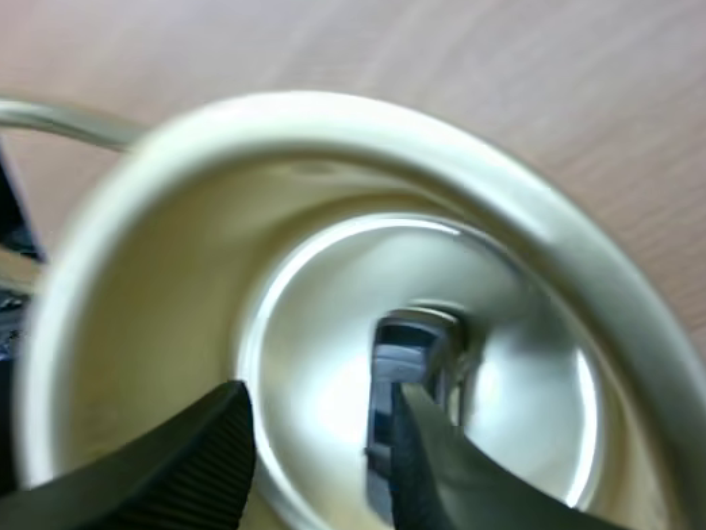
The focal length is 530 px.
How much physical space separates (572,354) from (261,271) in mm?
98

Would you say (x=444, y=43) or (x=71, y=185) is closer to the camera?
(x=444, y=43)

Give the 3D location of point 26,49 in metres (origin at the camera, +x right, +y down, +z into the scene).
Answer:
(-0.146, -0.097, 0.240)

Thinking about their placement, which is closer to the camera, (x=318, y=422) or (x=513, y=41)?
(x=513, y=41)

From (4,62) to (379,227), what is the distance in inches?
8.17

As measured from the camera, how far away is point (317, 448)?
0.179 m

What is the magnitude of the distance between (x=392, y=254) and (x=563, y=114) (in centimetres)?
6.3

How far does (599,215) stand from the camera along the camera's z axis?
0.449 feet

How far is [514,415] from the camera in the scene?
15.1 cm

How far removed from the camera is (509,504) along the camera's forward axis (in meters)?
0.060

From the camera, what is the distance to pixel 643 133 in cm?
13.0

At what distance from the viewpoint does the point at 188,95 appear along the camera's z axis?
0.199 meters

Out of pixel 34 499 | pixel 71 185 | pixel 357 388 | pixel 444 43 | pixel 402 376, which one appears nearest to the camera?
pixel 34 499

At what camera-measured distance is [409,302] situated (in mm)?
162

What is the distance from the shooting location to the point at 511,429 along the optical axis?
15.2 cm

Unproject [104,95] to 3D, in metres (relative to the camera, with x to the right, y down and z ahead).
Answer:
(-0.102, -0.070, 0.219)

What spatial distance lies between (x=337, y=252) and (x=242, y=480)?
0.254 feet
